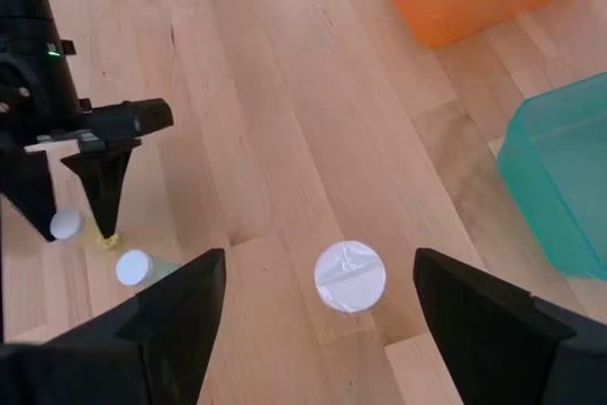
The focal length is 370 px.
Left or right of the claw is the teal bin at (x=573, y=159)?
=> For the teal bin at (x=573, y=159), it's right.
How far must the end effector travel sideways and vertically to aim directly at the small bottle at (x=141, y=269)? (in mm)
=> 121 mm to the left and 87 mm down, roughly.
The orange bin at (x=443, y=20) closer than 100 mm to the fingertips? Write 1 for yes and 0 for no.
=> 0
How far must I push the gripper forward so the fingertips line up with the teal bin at (x=573, y=159)? (in mm)
=> 189 mm in the pointing direction.
How far ahead of the fingertips is the small bottle at (x=141, y=269), measured along the gripper's pointing direction? (in mm)
=> Roughly 140 mm.
